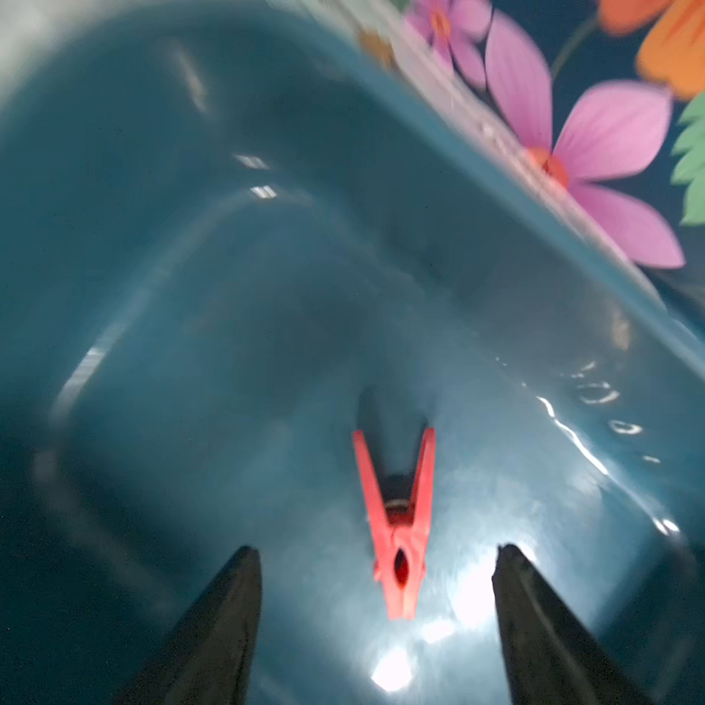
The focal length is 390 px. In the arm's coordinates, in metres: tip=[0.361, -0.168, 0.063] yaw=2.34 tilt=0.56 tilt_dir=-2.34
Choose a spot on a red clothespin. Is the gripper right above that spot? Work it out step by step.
Red clothespin: pixel (394, 525)
Going straight down, the gripper lands at: (371, 514)
Error right in the picture ≈ 0.007 m
Error up in the picture ≈ -0.003 m
Picture right, in the arm's axes = (cos(yaw), sin(yaw)) = (cos(2.34), sin(2.34)) = (-0.696, 0.718)
Picture up, in the arm's axes = (-sin(yaw), cos(yaw)) = (-0.718, -0.696)
Move = error right × picture right + error up × picture up = 0.007 × (-0.696, 0.718) + (-0.003) × (-0.718, -0.696) = (-0.003, 0.007) m
New position = tip + move = (0.361, -0.168) + (-0.003, 0.007) = (0.358, -0.161) m
Distance to move = √((-0.003)² + 0.007²) = 0.008 m
Lined up (within 0.02 m)? 0.008 < 0.02, so yes
